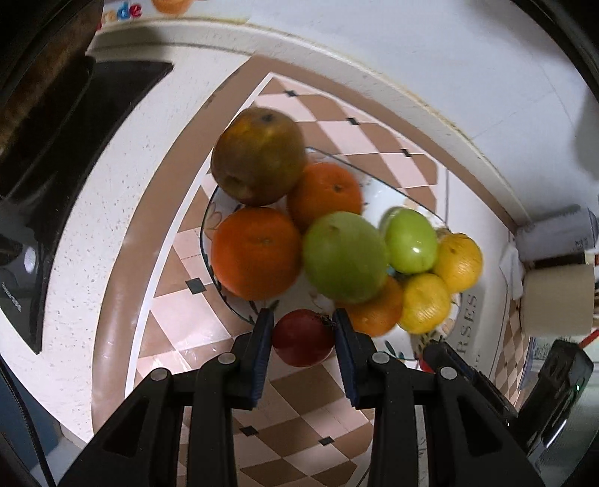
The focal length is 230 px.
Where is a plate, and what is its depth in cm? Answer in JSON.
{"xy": [379, 196], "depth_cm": 21.2}
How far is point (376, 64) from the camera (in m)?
0.21
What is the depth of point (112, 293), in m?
0.15
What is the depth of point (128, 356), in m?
0.15
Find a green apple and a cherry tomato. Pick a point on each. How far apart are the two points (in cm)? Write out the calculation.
Green apple: at (410, 237), depth ≈ 17.7 cm
Cherry tomato: at (302, 335), depth ≈ 10.7 cm
Offset across the image ≈ 10.6 cm
Depth offset = 17.7 - 10.7 = 7.0 cm
Straight-line distance = √(offset across the image² + depth offset²) = √(10.6² + 7.0²) = 12.7 cm
